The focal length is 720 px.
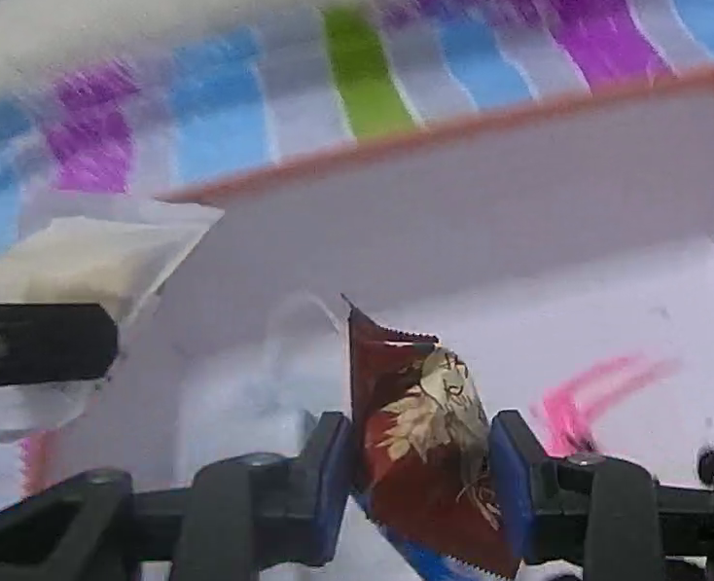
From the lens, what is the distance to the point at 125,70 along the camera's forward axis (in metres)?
0.606

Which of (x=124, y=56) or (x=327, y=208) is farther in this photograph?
(x=124, y=56)

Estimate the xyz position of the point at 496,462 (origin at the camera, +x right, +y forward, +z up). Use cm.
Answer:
(2.4, 12.2, -3.0)

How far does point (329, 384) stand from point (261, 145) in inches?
9.22

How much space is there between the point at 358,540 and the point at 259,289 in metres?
0.176

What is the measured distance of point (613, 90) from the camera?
331 mm

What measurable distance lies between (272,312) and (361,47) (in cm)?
28.2

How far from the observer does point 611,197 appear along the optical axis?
370 mm

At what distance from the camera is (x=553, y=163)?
0.354 metres

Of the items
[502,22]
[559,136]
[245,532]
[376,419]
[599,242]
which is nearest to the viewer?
[245,532]

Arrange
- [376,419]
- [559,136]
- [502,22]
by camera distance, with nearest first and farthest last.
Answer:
[376,419] < [559,136] < [502,22]

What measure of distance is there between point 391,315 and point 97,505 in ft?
1.099

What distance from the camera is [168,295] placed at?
0.392 metres

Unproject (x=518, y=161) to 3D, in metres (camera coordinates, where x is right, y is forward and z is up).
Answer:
(0.081, 0.353, 0.065)

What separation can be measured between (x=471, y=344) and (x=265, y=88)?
1.024 ft

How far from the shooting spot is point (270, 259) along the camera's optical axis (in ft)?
1.255

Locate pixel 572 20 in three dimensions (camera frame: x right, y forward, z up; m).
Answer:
(0.183, 0.573, 0.232)

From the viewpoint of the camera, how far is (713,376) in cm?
33.2

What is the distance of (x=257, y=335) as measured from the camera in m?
0.420

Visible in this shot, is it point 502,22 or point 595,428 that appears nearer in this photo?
point 595,428

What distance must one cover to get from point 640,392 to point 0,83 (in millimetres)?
615

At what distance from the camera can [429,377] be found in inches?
5.79

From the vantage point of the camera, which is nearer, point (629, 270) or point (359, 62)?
point (629, 270)
